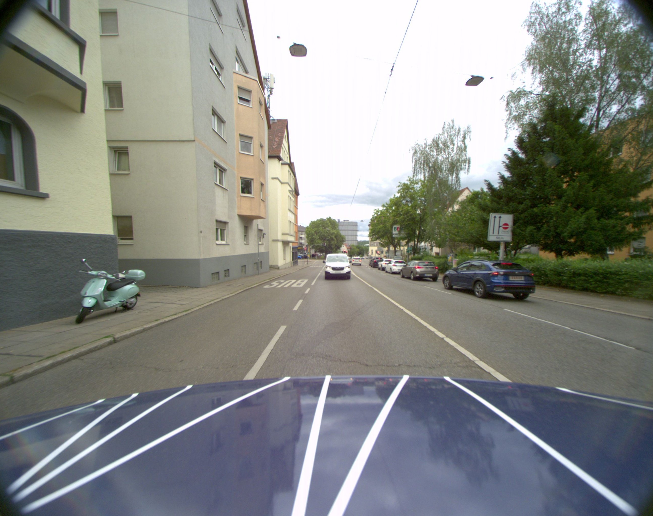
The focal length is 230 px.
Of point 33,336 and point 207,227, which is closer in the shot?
point 33,336

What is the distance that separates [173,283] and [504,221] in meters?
18.2

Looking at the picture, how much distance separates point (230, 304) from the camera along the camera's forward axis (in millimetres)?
8616

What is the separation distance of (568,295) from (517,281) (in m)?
4.70

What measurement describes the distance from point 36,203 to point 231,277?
9870 millimetres

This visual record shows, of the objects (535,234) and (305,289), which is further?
(535,234)

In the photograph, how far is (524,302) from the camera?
873 cm

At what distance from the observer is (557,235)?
471 inches

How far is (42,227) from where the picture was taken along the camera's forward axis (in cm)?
522

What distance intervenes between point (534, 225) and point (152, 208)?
22.2 meters

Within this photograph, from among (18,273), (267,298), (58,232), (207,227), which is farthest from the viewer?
(207,227)

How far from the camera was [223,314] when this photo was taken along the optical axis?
7.07m

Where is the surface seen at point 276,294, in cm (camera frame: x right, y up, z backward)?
(-229, -167, -1056)

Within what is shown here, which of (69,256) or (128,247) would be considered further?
(128,247)

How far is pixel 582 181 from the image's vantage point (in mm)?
10803

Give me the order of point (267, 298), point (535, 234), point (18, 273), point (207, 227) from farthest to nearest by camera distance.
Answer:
point (535, 234)
point (207, 227)
point (267, 298)
point (18, 273)

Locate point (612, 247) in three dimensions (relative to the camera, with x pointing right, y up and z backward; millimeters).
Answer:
(13362, 472, -10692)

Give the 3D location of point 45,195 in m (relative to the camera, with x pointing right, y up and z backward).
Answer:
(-6.33, 1.41, -5.25)

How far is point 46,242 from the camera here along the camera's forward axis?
204 inches

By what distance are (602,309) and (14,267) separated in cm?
1613

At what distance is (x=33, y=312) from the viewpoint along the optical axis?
498cm

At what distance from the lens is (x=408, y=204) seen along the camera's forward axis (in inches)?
1409

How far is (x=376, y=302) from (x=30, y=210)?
31.0ft
